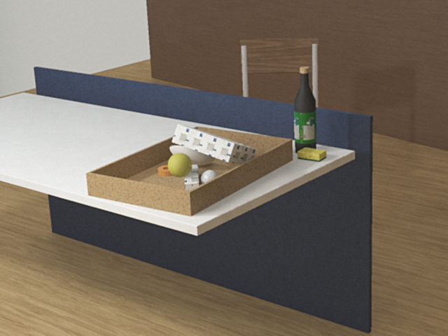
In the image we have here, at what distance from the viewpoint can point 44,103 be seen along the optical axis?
403.4cm

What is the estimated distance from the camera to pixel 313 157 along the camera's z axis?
9.955 ft

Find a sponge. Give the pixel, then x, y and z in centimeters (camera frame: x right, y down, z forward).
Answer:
(312, 155), at (30.1, -4.4, 303.4)

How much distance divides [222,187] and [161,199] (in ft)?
0.656

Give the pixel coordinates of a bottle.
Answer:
[304, 114]

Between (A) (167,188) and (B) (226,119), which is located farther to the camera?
(B) (226,119)

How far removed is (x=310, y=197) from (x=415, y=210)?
1.384 meters

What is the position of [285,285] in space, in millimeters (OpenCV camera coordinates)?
(252, 476, 3628)

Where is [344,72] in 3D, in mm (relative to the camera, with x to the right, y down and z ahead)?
(828, -655, 6120)

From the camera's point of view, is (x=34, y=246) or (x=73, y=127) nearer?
(x=73, y=127)

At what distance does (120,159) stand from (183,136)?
0.227 m

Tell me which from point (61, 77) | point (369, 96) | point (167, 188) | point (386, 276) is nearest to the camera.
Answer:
point (167, 188)

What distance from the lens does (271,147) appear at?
10.124 feet

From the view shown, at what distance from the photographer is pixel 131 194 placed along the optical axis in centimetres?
270.0

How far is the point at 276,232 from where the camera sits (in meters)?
3.583

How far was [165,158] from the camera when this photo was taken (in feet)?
10.195

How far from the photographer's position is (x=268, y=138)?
3.083 meters

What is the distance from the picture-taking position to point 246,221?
3672 mm

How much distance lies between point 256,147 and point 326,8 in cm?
322.0
